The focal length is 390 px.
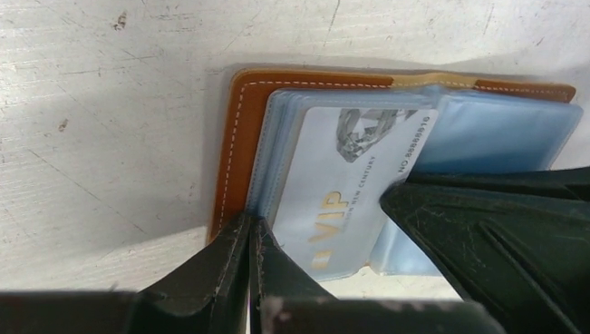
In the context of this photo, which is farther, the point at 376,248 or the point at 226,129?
the point at 376,248

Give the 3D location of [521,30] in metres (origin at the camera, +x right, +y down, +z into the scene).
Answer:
(0.091, -0.055, 0.167)

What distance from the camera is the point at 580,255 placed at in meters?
0.13

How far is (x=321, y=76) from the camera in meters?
0.13

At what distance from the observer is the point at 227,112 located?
12.7cm

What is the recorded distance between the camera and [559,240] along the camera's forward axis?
0.14 meters

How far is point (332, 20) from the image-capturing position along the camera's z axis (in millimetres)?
127

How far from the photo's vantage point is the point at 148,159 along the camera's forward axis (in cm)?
12.4

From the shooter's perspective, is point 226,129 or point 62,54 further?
point 226,129

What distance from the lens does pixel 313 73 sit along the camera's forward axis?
132mm

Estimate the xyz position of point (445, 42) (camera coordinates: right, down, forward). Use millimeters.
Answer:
(56, -47, 153)

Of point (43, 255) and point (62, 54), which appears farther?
point (43, 255)

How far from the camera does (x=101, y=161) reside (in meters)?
0.12

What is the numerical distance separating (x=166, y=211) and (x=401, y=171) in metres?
0.09

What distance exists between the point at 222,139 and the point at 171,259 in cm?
5.5

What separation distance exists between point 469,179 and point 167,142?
119 mm

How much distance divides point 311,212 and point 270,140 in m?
0.04

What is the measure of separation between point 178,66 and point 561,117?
157 mm

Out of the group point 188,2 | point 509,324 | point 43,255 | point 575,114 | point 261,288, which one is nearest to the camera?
point 261,288

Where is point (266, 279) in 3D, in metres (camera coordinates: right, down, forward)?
(-0.006, 0.024, 0.083)

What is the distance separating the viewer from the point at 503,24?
0.16m

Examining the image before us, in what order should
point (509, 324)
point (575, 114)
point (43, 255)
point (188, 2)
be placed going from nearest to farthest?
1. point (188, 2)
2. point (43, 255)
3. point (509, 324)
4. point (575, 114)

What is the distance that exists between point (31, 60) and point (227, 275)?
0.07 m
